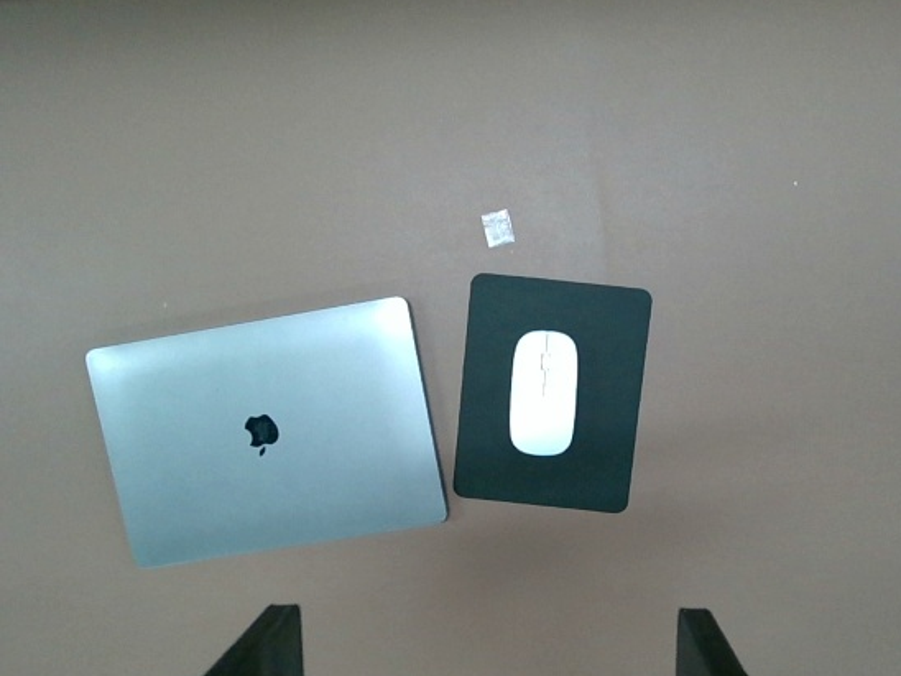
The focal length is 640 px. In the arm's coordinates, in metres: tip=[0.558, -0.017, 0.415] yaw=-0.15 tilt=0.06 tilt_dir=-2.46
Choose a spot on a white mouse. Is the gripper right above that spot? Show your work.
White mouse: pixel (543, 412)
Spot straight below the gripper: (538, 390)
Error right in the image ≈ 0.004 m
Error up in the image ≈ -0.021 m
Image right, in the arm's axes = (cos(yaw), sin(yaw)) = (cos(-0.15), sin(-0.15)) = (0.989, -0.149)
Image up, in the arm's axes = (-sin(yaw), cos(yaw)) = (0.149, 0.989)
Move = error right × image right + error up × image up = 0.004 × (0.989, -0.149) + (-0.021) × (0.149, 0.989) = (0.001, -0.021) m
Goal = tip + move = (0.558, -0.017) + (0.001, -0.021) = (0.559, -0.038) m
Length of the move = √(0.001² + (-0.021)²) = 0.021 m
Lined up (within 0.02 m)? 0.021 ≥ 0.02, so no
